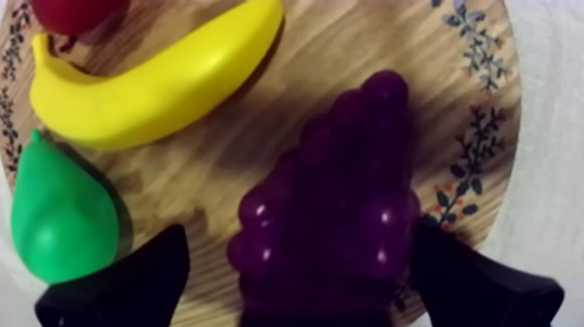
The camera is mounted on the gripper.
Estimate the distance from the camera to the banana at (x=156, y=83).
=> roughly 4.8 inches
Estimate the distance from the camera to the board at (x=348, y=43).
=> roughly 5.5 inches
Estimate the distance from the camera to the grapes at (x=339, y=191).
=> roughly 4.4 inches
Estimate the distance from the camera to pixel (x=255, y=294).
=> roughly 5.0 inches
Estimate the distance from the camera to pixel (x=88, y=47).
=> roughly 6.3 inches
Estimate the distance from the camera to pixel (x=272, y=129).
=> roughly 6.1 inches
pixel (x=463, y=103) further from lens than pixel (x=7, y=174)
=> no
